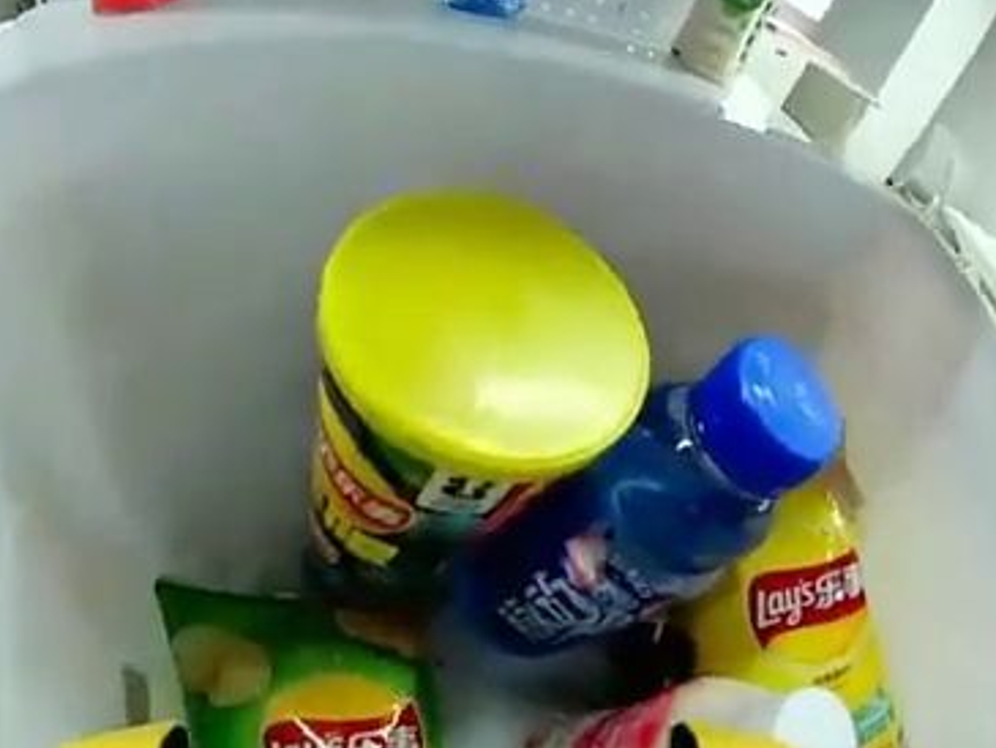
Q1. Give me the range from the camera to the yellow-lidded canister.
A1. 106 mm

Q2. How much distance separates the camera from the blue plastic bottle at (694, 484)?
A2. 139 mm

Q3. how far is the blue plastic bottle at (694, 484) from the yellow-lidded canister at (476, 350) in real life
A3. 74 mm

